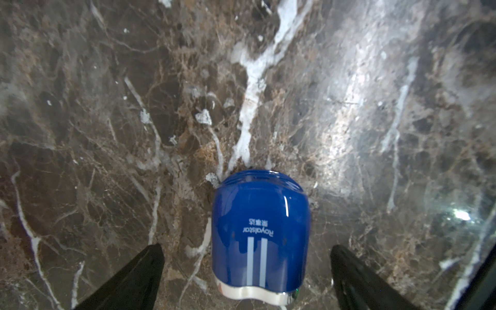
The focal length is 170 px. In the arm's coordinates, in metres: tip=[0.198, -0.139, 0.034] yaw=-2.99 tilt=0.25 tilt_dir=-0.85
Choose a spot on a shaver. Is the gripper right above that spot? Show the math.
Shaver: at (259, 233)
Spot straight below the gripper: (246, 252)
Error right in the image: about 0.007 m
Error up in the image: about 0.014 m
Image right, in the arm's axes = (cos(yaw), sin(yaw)) = (cos(-2.99), sin(-2.99)) = (-0.989, -0.151)
Image up, in the arm's axes = (-sin(yaw), cos(yaw)) = (0.151, -0.989)
Move = error right * image right + error up * image up = 0.007 * (-0.989, -0.151) + 0.014 * (0.151, -0.989) = (-0.005, -0.015) m
Target = tip + move = (0.198, -0.139) + (-0.005, -0.015) = (0.193, -0.154) m
Length of the move = sqrt((-0.005)^2 + (-0.015)^2) = 0.016 m
Lined up (within 0.02 m)? 0.016 < 0.02, so yes
